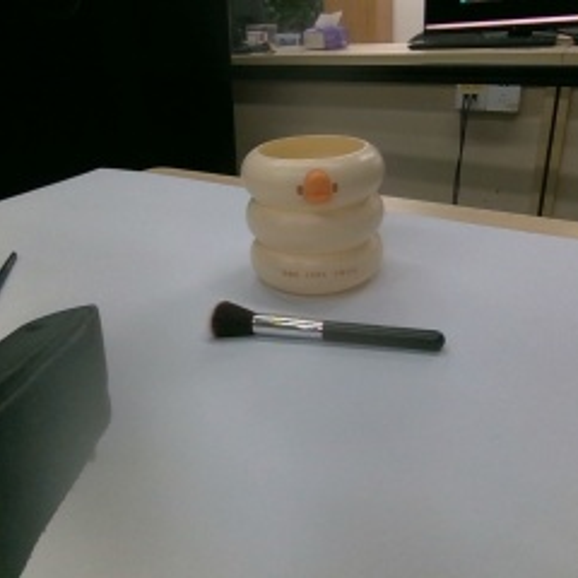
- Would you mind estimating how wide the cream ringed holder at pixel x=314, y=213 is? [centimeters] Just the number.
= 9.7
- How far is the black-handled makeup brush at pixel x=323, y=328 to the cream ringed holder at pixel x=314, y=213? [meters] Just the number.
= 0.079
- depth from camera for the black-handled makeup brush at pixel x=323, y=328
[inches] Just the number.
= 12.9
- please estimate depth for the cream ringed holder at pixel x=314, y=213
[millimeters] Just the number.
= 351
